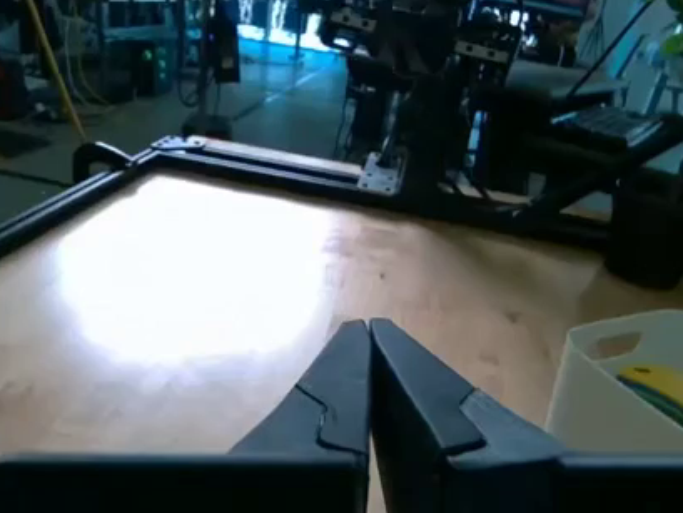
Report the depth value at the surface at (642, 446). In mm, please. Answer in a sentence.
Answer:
The surface at (642, 446) appears at a camera distance of 294 mm.
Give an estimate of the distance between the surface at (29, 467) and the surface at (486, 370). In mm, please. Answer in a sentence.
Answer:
As the crow flies, the surface at (29, 467) to the surface at (486, 370) is 427 mm.
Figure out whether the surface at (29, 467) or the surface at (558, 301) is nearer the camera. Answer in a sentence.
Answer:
Of the surface at (558, 301) and the surface at (29, 467), nearest the camera position is the surface at (29, 467).
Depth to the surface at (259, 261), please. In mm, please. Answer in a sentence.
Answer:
In this image, the depth of the surface at (259, 261) is roughly 540 mm.
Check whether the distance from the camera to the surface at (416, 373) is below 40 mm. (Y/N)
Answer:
N
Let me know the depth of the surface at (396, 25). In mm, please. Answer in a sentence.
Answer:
The range from the camera to the surface at (396, 25) is 504 mm.
